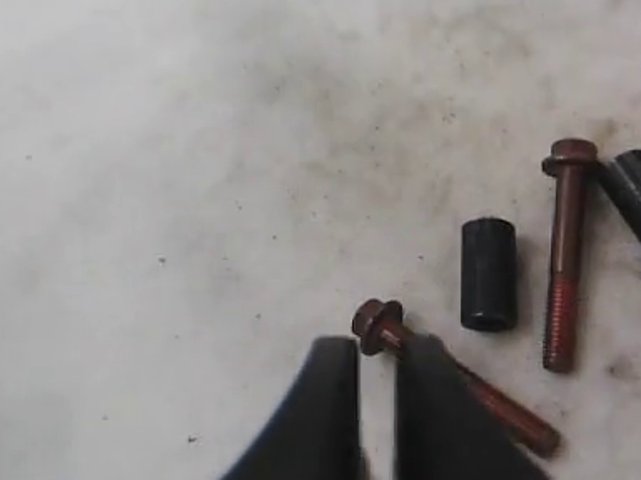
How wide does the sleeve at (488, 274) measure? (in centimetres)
1.8
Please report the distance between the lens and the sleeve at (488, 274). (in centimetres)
25.8
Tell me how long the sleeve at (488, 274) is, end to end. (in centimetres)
3.7
